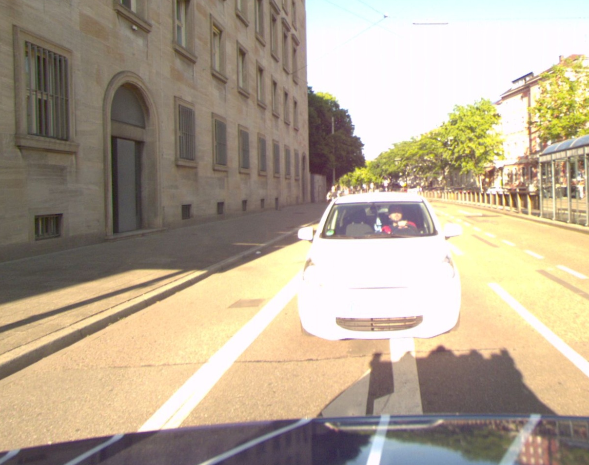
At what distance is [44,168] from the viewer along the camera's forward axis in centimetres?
1091

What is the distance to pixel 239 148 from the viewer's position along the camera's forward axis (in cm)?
2278

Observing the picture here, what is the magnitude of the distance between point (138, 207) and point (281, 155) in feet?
54.8

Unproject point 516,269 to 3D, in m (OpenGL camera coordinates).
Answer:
(4.29, -0.75, -7.97)

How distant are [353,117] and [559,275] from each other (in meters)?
57.5

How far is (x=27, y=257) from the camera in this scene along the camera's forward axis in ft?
34.6

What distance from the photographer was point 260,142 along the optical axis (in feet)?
85.8

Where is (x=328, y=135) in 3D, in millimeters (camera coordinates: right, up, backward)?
(4844, 12852, -57974)

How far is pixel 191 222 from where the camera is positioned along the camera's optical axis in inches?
700

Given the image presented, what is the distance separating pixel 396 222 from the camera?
582 centimetres

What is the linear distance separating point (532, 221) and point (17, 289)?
51.1ft

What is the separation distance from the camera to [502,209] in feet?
75.8

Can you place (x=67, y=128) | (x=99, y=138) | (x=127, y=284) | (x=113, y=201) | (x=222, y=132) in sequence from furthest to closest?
(x=222, y=132) > (x=113, y=201) > (x=99, y=138) > (x=67, y=128) > (x=127, y=284)

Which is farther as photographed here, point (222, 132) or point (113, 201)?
point (222, 132)

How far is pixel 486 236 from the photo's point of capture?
13035 millimetres

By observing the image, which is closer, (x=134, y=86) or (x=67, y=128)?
(x=67, y=128)

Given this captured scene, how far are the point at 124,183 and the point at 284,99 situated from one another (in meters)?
20.2

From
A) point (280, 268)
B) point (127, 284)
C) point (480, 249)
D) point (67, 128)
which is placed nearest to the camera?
point (127, 284)

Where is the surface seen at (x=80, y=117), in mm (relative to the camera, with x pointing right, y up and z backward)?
(-5011, 2856, -11938)

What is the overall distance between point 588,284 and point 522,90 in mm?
61524

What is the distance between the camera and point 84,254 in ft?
38.8

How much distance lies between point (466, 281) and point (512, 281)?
2.50 ft

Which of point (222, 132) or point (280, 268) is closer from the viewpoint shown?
point (280, 268)
